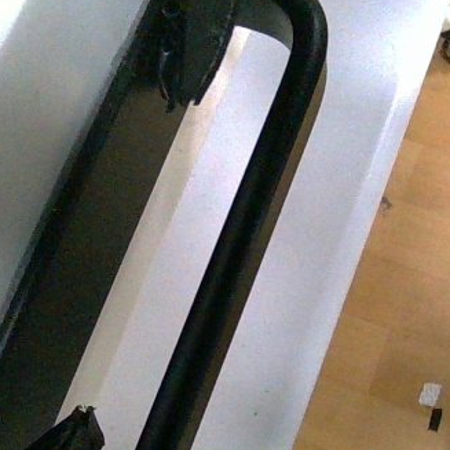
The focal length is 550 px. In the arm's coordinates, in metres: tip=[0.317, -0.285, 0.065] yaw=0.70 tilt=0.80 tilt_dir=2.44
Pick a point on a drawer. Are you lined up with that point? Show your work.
Drawer: at (28, 99)
Going straight down, the gripper lands at: (340, 444)
Error right in the picture ≈ -0.038 m
Error up in the picture ≈ 0.041 m
Picture right, in the arm's axes = (cos(yaw), sin(yaw)) = (cos(0.70), sin(0.70)) = (0.765, 0.644)
Picture up, in the arm's axes = (-sin(yaw), cos(yaw)) = (-0.644, 0.765)
Move = error right × picture right + error up × picture up = -0.038 × (0.765, 0.644) + 0.041 × (-0.644, 0.765) = (-0.055, 0.007) m
Goal = tip + move = (0.317, -0.285) + (-0.055, 0.007) = (0.262, -0.278) m
Length of the move = √((-0.055)² + 0.007²) = 0.055 m
Lined up (within 0.02 m)? 0.055 ≥ 0.02, so no
